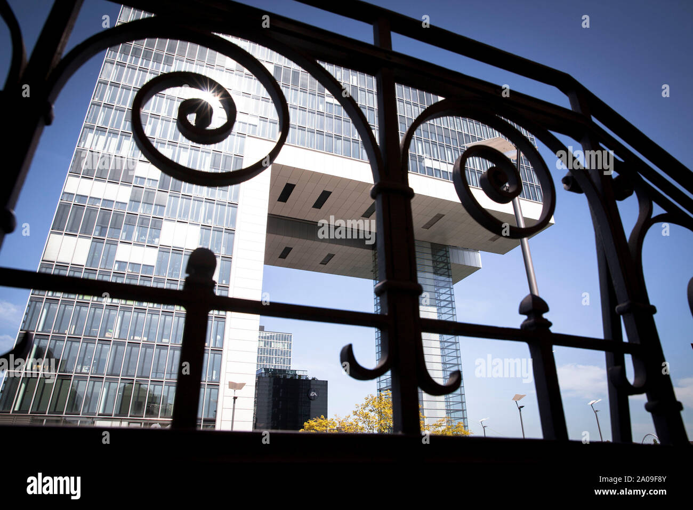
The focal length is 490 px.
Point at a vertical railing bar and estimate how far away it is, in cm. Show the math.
Pixel: (395, 249)
Edges: (381, 21), (409, 433)
Size in the image = √((409 − 381)² + (433 − 21)²) = 413 px
Actual size ≈ 91.9 cm
Distance from the camera = focal length × actual size / size in the image = 490 × 91.9 / 413 = 109.0 cm
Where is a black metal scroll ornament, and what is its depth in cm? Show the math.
Pixel: (203, 122)
Edges: (133, 122), (287, 127)
Size in the image = √((287 − 133)² + (127 − 122)²) = 154 px
Actual size ≈ 34.2 cm
Distance from the camera = focal length × actual size / size in the image = 490 × 34.2 / 154 = 108.8 cm
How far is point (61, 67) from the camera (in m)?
1.050
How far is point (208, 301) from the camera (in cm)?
103.1
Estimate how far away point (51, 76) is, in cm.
104.7
